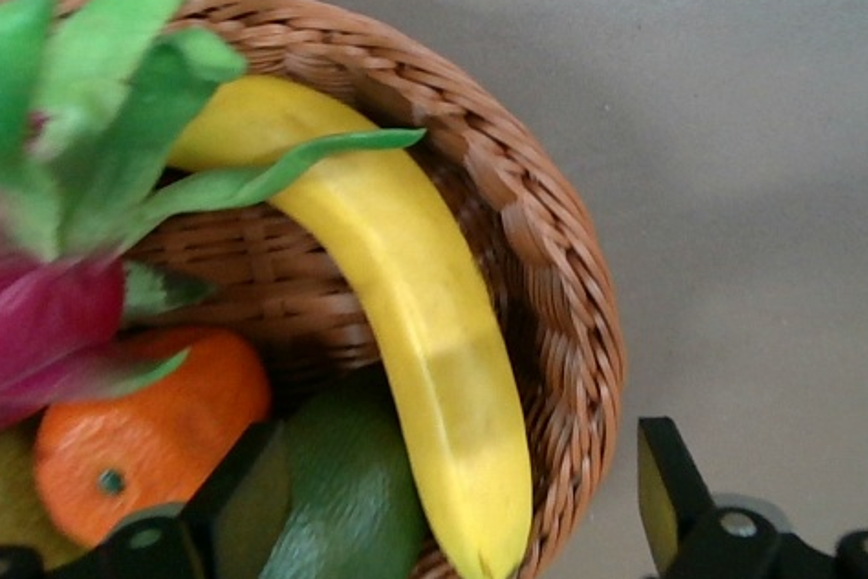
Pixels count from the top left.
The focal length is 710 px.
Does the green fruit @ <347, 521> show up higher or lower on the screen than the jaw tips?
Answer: The green fruit @ <347, 521> is lower in the picture.
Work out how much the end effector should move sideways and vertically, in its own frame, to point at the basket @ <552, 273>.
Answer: It's 25 millimetres right and 24 millimetres up.
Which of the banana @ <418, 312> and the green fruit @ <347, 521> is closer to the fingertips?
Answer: Closest is the banana.
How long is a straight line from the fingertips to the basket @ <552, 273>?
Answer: approx 72 millimetres
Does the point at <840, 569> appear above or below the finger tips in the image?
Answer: The point at <840, 569> appears below the finger tips in the image.
